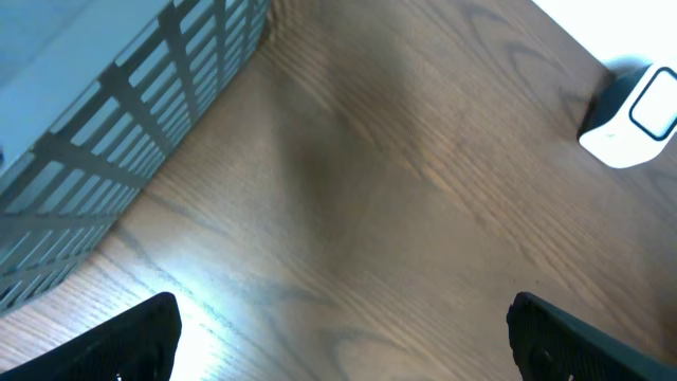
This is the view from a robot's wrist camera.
Operator: distance left right from fingers to the grey slatted basket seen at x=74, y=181 (centimetres)? A rough figure will do.
Robot: My estimate is 14 cm left.
Operator: What is the depth gap between the gripper fingertips and the grey slatted basket, along the approach direction only (centimetres)? A rough figure will do.
Robot: I'd say 10 cm.
